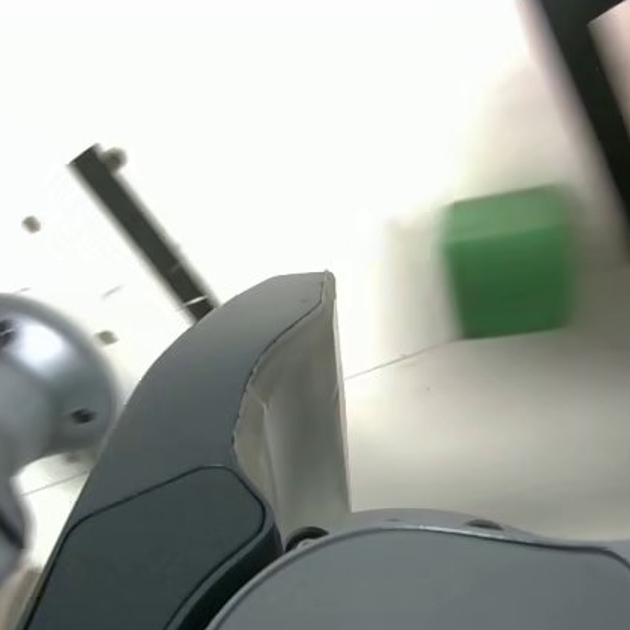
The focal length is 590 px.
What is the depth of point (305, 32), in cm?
20.8
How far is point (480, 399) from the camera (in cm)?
27.6
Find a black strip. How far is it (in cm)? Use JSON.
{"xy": [191, 295], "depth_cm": 28.1}
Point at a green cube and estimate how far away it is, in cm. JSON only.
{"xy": [505, 242], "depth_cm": 19.4}
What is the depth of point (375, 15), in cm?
20.0
